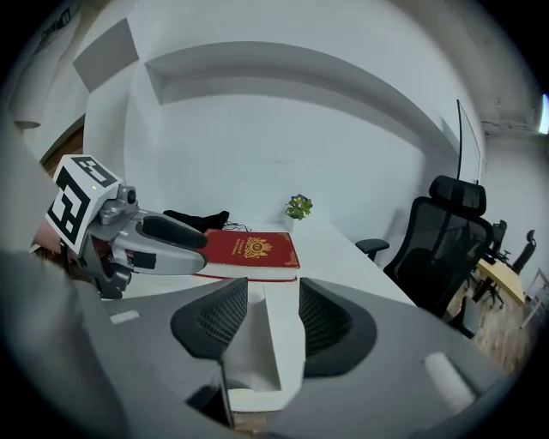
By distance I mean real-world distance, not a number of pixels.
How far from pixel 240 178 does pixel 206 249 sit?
1.104ft

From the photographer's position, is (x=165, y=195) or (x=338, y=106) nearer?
(x=338, y=106)

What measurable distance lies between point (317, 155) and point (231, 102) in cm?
42.6

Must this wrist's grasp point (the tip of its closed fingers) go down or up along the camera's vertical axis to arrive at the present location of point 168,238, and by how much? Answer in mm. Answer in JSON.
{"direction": "up", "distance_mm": 21}

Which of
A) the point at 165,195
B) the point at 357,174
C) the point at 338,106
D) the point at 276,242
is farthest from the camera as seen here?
the point at 357,174

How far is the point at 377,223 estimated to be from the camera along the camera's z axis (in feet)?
2.211

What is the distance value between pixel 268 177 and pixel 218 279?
0.427 meters

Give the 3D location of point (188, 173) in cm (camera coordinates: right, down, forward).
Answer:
(-36.8, -19.3, 49.2)

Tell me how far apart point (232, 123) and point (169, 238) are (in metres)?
0.495

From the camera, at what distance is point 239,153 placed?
0.489 meters

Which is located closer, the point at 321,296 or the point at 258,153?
the point at 321,296

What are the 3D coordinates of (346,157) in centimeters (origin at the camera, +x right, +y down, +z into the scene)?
(34.7, -28.2, 52.4)

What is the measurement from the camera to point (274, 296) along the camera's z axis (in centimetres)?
25.3

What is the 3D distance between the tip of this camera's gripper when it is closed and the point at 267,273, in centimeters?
19.2

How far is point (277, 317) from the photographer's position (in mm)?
206

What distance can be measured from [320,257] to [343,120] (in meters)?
0.594

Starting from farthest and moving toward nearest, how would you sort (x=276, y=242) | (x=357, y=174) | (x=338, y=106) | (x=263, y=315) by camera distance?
(x=357, y=174), (x=338, y=106), (x=276, y=242), (x=263, y=315)

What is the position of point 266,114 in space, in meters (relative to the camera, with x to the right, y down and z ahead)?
(-0.025, -0.414, 0.437)

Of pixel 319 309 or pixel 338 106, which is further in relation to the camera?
pixel 338 106

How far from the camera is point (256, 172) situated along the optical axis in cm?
52.5

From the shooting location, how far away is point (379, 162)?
53.9cm

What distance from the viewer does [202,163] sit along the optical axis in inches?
19.11

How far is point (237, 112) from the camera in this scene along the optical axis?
1.392ft

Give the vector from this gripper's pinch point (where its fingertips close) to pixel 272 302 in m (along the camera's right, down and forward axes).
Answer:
(0.007, 0.121, 0.131)

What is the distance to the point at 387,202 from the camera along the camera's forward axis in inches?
24.74

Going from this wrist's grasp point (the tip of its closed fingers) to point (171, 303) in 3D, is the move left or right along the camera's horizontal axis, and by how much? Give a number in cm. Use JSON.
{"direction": "left", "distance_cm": 5.1}

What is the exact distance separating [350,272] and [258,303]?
0.262 m
